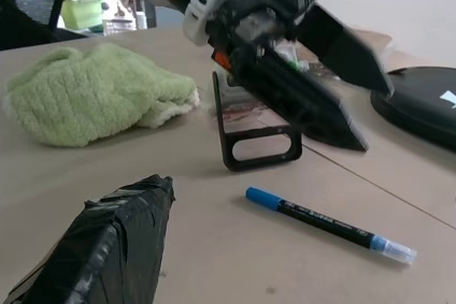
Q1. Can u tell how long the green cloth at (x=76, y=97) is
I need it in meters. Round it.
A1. 0.16 m

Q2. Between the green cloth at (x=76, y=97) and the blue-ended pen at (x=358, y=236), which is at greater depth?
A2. the green cloth

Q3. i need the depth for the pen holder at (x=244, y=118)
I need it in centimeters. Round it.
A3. 38 cm

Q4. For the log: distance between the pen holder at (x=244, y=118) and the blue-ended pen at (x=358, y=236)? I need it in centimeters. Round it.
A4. 15 cm

